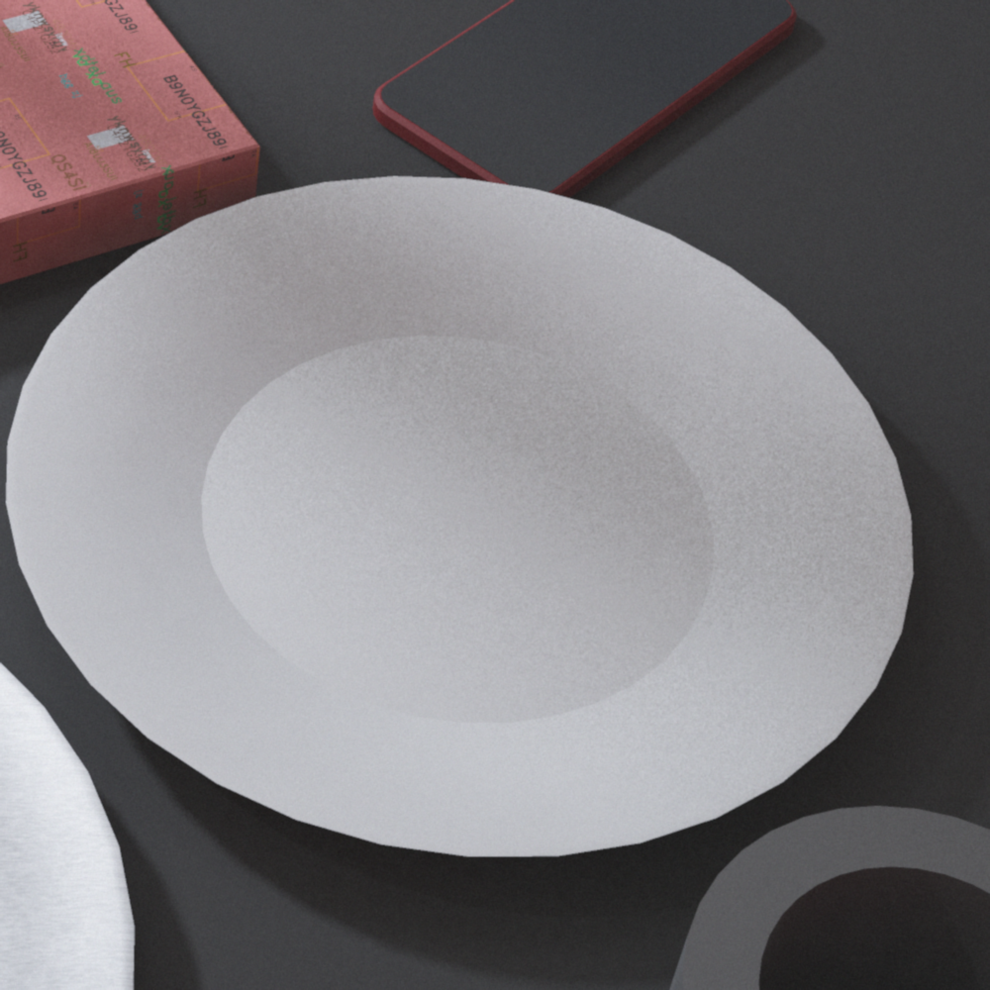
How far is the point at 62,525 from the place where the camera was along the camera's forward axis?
28.75 inches

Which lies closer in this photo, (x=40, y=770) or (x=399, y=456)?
(x=40, y=770)

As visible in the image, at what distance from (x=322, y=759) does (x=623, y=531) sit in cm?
12.6

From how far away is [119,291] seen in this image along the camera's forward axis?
2.589 ft

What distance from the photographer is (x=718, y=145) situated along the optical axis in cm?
89.8

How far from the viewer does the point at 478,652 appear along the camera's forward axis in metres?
0.736

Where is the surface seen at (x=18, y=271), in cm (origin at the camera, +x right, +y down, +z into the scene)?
(-14.1, -6.6, 81.1)

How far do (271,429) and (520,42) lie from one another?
0.644 feet

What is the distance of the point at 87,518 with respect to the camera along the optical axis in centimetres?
73.6

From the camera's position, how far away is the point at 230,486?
0.764 m

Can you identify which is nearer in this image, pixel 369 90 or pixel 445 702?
pixel 445 702

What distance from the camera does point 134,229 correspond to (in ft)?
2.706

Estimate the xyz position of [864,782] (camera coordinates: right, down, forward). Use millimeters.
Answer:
(98, 76, 728)

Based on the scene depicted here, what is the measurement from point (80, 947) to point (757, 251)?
33.8 cm

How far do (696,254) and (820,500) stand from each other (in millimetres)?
97

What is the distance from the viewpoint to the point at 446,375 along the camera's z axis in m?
0.805

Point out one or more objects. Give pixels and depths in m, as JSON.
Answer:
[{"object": "phone", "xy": [571, 83], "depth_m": 0.897}]

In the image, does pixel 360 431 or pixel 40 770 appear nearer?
pixel 40 770
